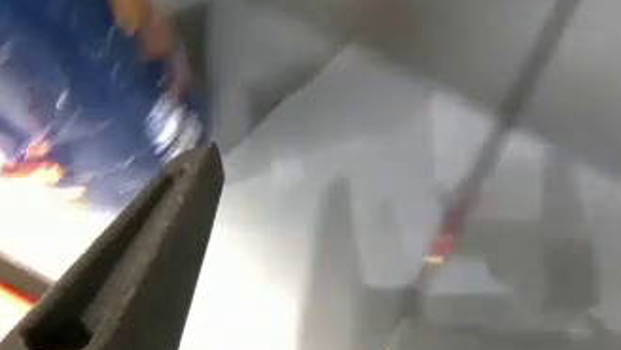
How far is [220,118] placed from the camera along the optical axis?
0.241 meters

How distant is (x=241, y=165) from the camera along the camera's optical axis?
0.233m

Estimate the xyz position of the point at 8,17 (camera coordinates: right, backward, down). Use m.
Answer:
(-0.052, -0.121, -0.028)

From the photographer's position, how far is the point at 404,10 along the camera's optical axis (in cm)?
25.2

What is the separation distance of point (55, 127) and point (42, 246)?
0.087 metres

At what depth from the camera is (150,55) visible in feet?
0.554

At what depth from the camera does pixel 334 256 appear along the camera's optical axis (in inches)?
8.54

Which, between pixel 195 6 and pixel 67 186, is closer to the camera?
pixel 67 186

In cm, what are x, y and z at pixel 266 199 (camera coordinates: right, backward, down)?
(-1.5, -22.7, 0.9)

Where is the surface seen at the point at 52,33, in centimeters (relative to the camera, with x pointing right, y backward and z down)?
(-4.9, -13.0, -2.7)

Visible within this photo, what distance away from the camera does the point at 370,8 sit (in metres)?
0.253

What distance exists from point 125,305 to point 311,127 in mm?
156

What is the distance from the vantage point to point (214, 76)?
0.247 m

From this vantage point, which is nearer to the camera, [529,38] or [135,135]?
[135,135]

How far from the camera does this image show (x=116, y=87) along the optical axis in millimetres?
159

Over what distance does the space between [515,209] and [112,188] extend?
134 mm

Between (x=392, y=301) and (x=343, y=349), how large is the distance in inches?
0.89

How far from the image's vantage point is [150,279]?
0.309 ft

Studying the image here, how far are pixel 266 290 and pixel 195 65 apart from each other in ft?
0.303
